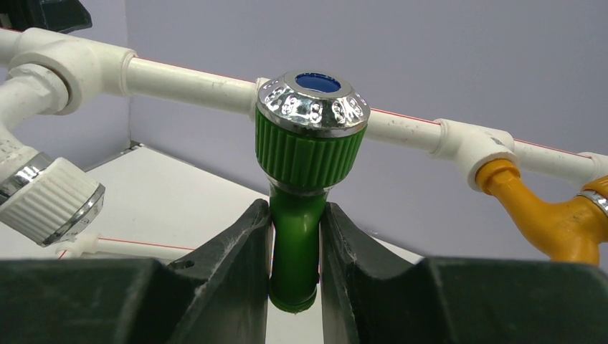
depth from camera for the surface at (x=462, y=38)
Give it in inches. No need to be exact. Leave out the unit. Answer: 21
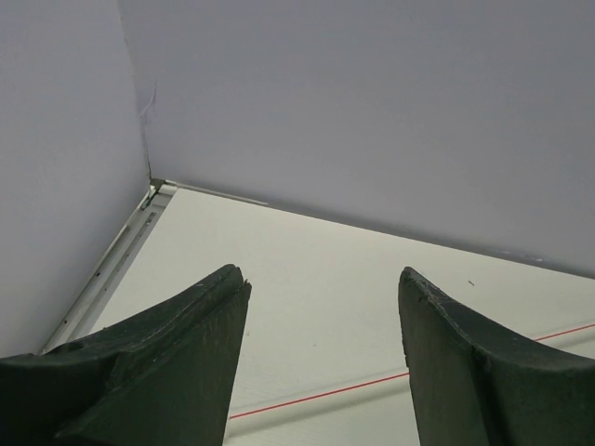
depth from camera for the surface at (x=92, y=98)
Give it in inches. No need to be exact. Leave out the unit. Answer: 21
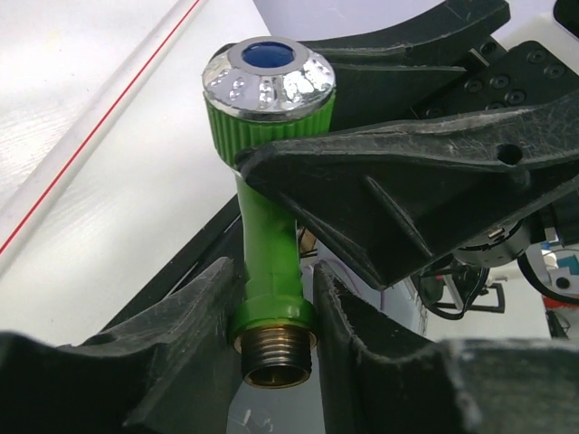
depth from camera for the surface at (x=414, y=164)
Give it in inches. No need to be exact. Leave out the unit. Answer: 5
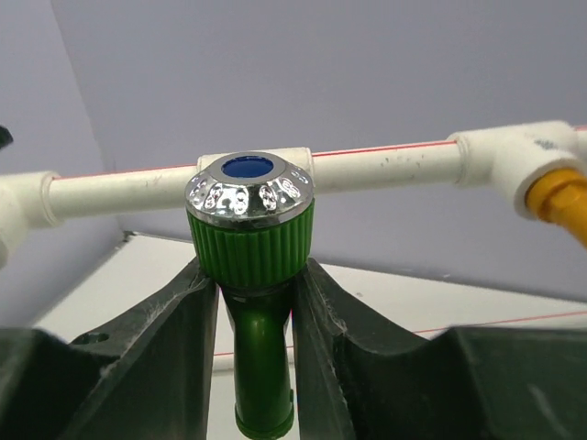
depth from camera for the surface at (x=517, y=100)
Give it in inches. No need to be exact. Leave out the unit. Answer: 22
